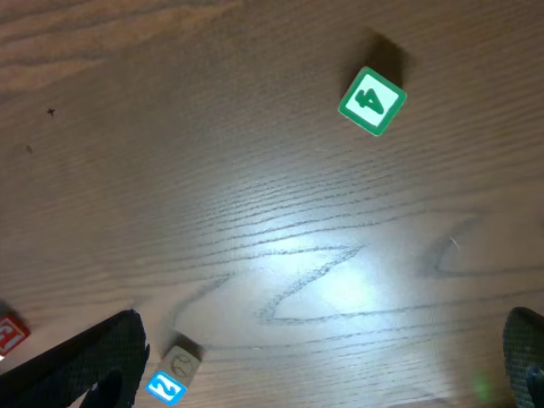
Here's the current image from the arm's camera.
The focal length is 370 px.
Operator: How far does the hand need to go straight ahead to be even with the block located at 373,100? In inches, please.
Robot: about 5.6 in
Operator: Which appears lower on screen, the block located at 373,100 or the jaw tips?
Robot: the jaw tips
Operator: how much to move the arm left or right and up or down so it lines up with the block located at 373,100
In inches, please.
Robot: right: 1.2 in; up: 1.5 in
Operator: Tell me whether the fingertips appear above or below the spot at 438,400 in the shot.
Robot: above
